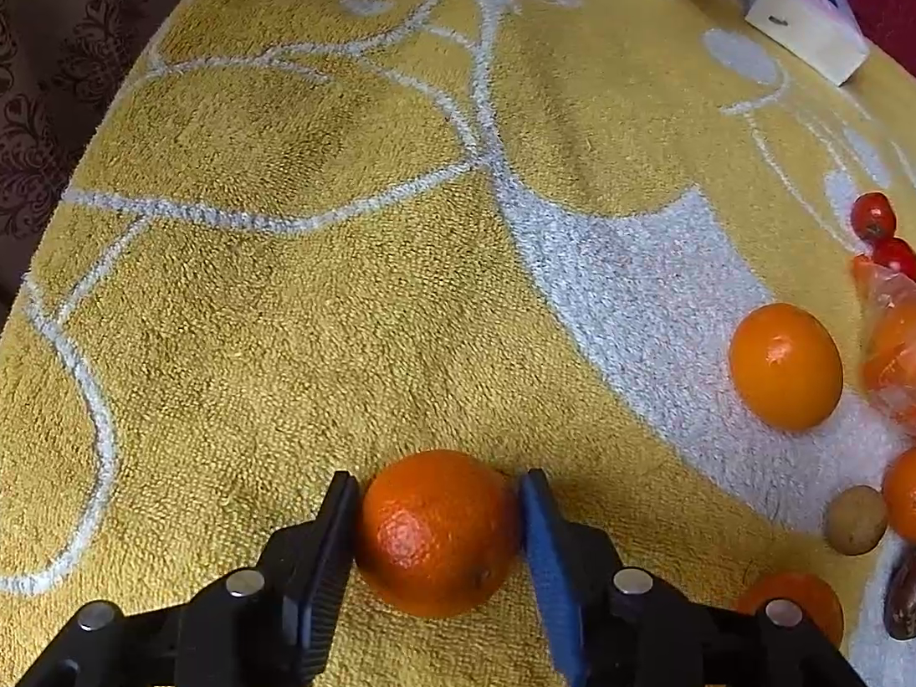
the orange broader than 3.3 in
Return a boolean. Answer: False
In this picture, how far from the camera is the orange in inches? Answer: 3.9 in.
